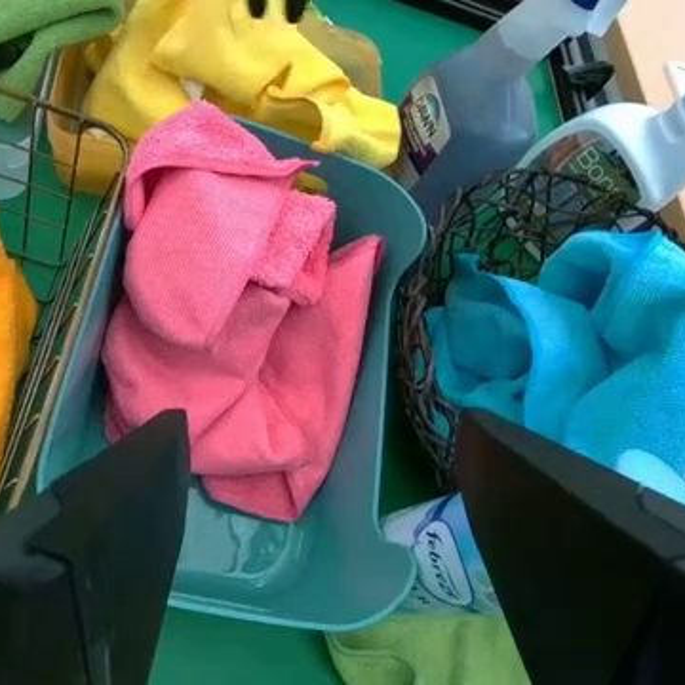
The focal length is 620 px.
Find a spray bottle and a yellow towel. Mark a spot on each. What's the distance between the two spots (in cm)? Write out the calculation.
Spray bottle: pixel (467, 113), depth ≈ 45.4 cm
Yellow towel: pixel (196, 40), depth ≈ 42.3 cm
Gap in the image plane ≈ 19.9 cm
Depth gap = 45.4 - 42.3 = 3.1 cm
Distance = √(gap in the image plane² + depth gap²) = √(19.9² + 3.1²) = 20.1 cm
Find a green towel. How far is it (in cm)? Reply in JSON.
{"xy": [415, 649], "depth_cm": 40.4}
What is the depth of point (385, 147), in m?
0.44
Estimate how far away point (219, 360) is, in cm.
36.7
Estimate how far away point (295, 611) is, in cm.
32.9
